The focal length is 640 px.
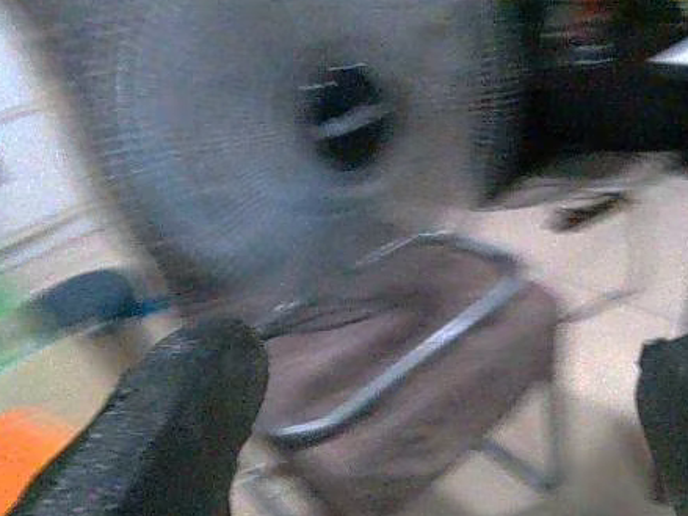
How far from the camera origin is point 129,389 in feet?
0.24

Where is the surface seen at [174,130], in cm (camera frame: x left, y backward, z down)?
(14.6, -57.6, -10.9)

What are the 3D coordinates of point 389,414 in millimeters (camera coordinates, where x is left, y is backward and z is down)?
(-48, -673, 168)

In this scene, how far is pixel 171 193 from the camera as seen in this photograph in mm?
597

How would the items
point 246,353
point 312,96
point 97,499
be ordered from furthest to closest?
point 312,96 > point 246,353 > point 97,499

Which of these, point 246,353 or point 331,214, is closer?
point 246,353

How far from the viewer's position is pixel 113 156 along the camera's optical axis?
58.9cm

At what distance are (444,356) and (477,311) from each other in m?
0.08

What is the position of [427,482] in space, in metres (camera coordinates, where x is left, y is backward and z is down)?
(-0.092, -0.695, 0.251)

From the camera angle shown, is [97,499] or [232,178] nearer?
[97,499]

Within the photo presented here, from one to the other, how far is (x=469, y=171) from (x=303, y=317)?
0.944 feet

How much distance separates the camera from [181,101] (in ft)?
1.86

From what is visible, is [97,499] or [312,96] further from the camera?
[312,96]

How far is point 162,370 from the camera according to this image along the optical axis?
7.8cm

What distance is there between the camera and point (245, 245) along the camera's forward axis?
2.088ft

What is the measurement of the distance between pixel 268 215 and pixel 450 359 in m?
0.26

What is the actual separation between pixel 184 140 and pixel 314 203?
0.13 metres

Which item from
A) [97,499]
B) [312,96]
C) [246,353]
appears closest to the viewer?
[97,499]

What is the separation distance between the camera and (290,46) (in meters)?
0.57

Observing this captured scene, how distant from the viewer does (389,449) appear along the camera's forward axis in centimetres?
66.0

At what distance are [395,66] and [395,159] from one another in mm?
89

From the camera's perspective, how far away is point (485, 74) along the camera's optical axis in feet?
2.16

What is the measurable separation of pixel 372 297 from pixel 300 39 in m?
0.36
